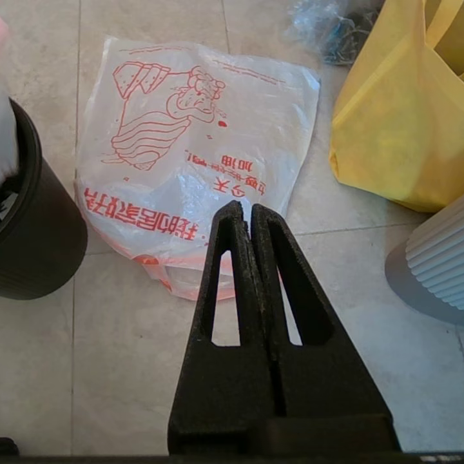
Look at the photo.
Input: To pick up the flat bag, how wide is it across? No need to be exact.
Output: 36 cm
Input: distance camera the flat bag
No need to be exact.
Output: 59 cm
